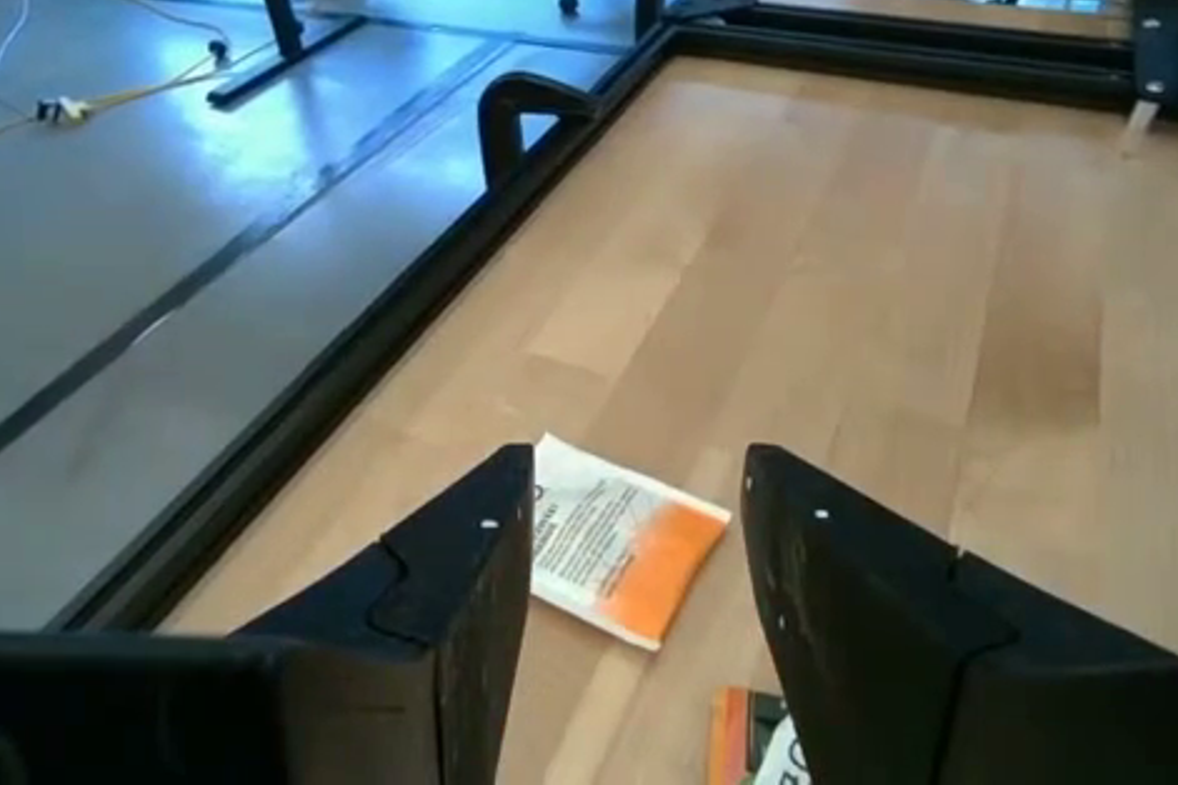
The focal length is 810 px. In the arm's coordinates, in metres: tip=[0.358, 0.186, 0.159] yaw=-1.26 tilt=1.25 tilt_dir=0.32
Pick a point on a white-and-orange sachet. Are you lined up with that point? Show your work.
White-and-orange sachet: pixel (621, 548)
Spot straight below the gripper: below the picture
Error right in the picture ≈ 0.007 m
Error up in the picture ≈ 0.112 m
Picture right, in the arm's axes = (cos(yaw), sin(yaw)) = (cos(-1.26), sin(-1.26)) = (0.306, -0.952)
Picture up, in the arm's axes = (-sin(yaw), cos(yaw)) = (0.952, 0.306)
Move = error right * picture right + error up * picture up = 0.007 * (0.306, -0.952) + 0.112 * (0.952, 0.306) = (0.109, 0.028) m
New position = tip + move = (0.358, 0.186) + (0.109, 0.028) = (0.467, 0.214) m
Length of the move = sqrt(0.109^2 + 0.028^2) = 0.113 m
Lined up (within 0.02 m)? 0.113 >= 0.02, so no
